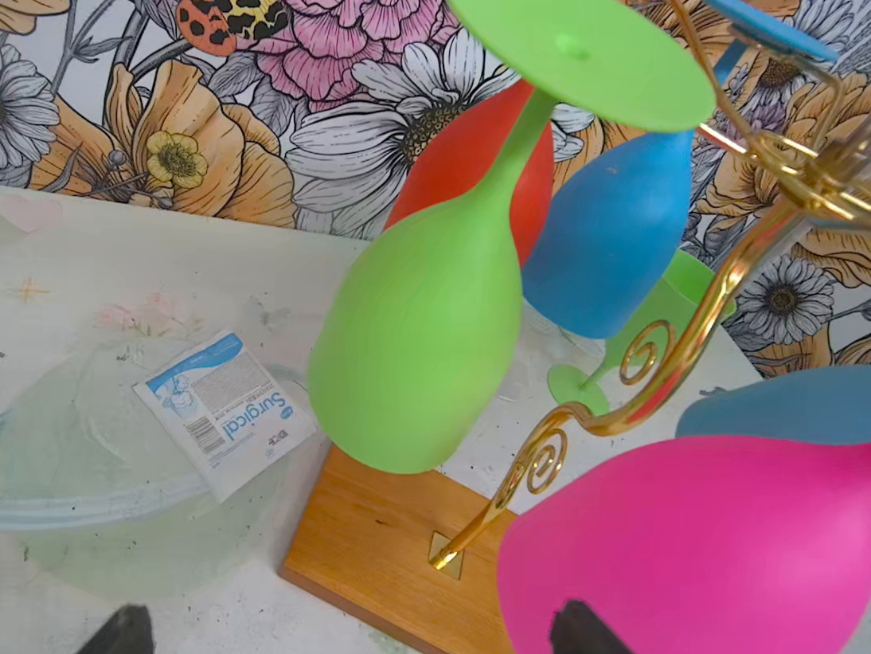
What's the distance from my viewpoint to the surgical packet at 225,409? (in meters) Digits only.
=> 0.420
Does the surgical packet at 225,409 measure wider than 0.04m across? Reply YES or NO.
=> YES
